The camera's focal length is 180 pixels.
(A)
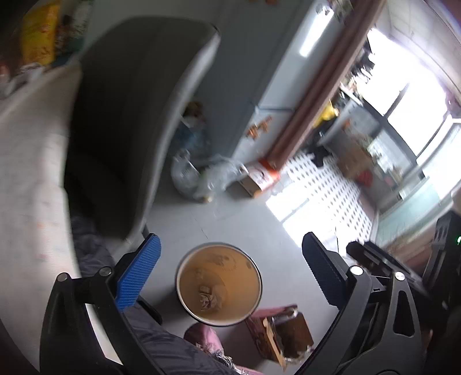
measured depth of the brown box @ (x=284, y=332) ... 49 cm
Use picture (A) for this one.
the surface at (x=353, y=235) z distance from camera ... 138 cm
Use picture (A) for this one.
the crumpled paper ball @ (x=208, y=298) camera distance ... 55 cm
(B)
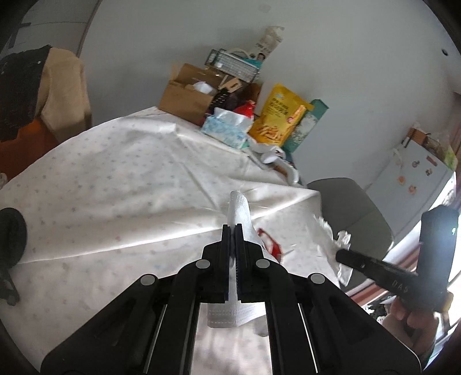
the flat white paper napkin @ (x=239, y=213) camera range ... 14 cm
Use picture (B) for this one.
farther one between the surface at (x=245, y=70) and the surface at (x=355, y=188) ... the surface at (x=245, y=70)
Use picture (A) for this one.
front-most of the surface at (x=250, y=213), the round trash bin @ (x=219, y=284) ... the round trash bin @ (x=219, y=284)
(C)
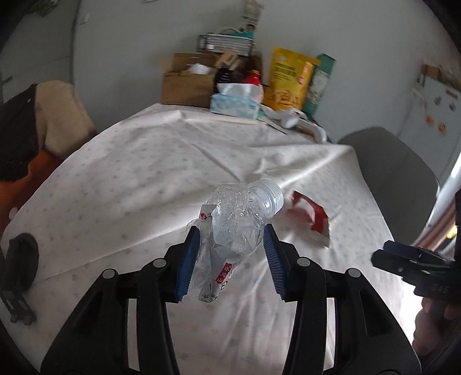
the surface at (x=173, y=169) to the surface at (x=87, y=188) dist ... 15 cm
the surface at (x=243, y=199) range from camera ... 12 cm
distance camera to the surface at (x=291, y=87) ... 64 cm
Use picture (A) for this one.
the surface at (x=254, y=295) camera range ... 43 cm
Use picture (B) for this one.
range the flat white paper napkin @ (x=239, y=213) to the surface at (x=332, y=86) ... 106 cm
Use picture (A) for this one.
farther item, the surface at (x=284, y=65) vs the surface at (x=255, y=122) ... the surface at (x=255, y=122)
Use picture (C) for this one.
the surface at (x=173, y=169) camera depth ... 27 cm
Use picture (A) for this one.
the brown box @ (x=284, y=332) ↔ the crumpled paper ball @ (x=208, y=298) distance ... 34 cm
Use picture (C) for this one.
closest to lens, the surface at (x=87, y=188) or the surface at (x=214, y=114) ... the surface at (x=87, y=188)
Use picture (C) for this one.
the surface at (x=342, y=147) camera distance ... 46 cm
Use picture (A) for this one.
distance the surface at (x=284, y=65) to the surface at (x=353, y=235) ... 160 cm
